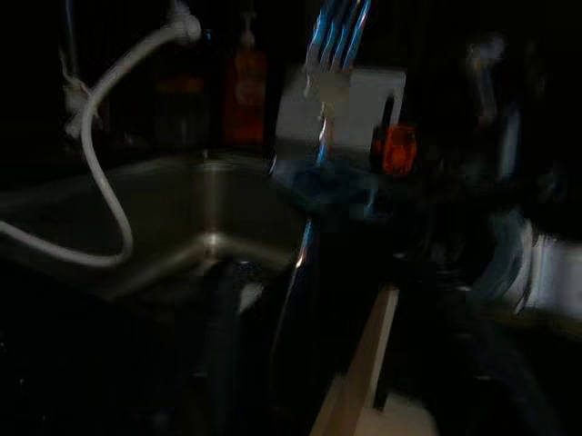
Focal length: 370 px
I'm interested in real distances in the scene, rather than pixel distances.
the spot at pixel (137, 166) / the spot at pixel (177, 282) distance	22.0 centimetres
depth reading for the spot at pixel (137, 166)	63.9 centimetres
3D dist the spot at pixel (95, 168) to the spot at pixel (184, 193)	32.5 centimetres
